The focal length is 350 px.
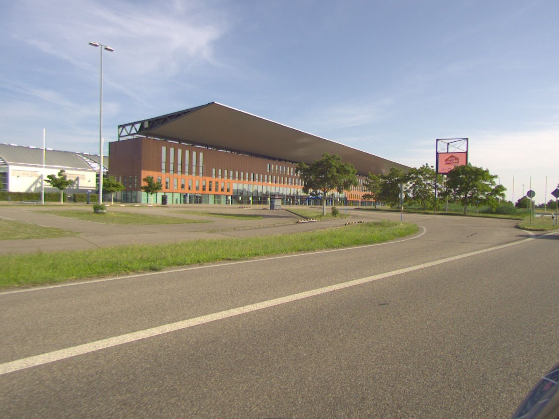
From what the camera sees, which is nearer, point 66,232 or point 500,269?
point 500,269

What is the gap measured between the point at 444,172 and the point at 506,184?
13645 mm

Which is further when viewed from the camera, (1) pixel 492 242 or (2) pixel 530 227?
(2) pixel 530 227

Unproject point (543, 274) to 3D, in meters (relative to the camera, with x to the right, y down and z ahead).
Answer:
(6.03, 1.42, 8.03)

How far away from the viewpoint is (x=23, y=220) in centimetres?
2963

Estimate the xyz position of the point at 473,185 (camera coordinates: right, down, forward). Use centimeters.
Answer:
(3337, -391, 6001)

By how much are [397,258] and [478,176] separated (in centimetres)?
6751

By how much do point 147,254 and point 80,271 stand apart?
2416 millimetres

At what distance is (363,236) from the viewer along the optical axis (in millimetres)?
15417

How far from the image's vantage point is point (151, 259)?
9291 millimetres

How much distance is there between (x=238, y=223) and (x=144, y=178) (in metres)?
49.6

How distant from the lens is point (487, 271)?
8.26 meters

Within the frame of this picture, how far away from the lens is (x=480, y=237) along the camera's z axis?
1778 centimetres

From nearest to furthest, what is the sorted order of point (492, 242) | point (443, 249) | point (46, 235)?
point (443, 249) → point (492, 242) → point (46, 235)

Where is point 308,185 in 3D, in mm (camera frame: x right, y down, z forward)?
(4281, -3417, 50820)

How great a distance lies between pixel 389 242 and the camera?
1544cm

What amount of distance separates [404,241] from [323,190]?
110 ft

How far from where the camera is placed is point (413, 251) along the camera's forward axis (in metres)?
12.2

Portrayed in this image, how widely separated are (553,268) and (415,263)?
10.8 feet

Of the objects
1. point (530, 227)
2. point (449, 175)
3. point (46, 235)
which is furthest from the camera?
point (449, 175)

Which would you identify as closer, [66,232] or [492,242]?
[492,242]

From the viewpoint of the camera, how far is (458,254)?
37.2 feet

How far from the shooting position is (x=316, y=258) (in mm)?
10342
